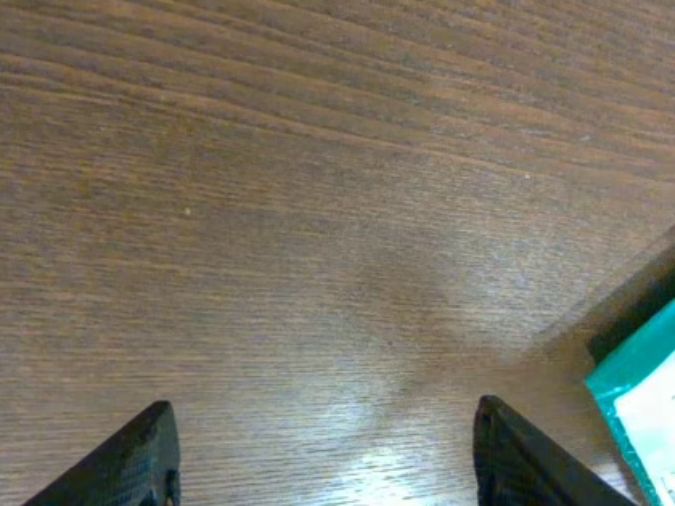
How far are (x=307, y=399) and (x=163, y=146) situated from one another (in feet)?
0.322

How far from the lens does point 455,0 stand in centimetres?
16.3

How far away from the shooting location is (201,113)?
0.484ft

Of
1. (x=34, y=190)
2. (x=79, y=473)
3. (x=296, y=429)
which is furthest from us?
(x=296, y=429)

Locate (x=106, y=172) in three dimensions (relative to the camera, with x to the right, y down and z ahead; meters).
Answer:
(-0.064, -0.022, 0.144)

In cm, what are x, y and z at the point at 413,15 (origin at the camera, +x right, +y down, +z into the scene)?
(2.3, -7.4, 16.0)

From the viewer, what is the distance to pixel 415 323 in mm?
191

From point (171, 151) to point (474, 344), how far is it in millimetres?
131

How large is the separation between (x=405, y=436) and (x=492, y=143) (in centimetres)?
11.5

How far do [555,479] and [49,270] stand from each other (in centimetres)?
13.7

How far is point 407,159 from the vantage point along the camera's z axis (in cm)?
17.2

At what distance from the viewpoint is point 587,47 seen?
7.22 inches

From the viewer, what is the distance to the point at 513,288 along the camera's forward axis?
0.202 m

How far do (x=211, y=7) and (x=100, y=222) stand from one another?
0.068m

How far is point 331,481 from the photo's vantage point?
198mm

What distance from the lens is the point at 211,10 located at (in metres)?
0.141

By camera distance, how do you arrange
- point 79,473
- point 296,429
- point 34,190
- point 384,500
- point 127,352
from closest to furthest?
point 79,473 → point 34,190 → point 127,352 → point 296,429 → point 384,500

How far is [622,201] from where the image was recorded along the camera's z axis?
0.208 meters

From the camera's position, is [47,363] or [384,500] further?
[384,500]

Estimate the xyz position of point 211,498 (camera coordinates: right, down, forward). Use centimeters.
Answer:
(-4.4, 8.6, 18.3)

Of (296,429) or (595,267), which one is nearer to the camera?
(296,429)

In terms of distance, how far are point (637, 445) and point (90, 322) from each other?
0.208 metres
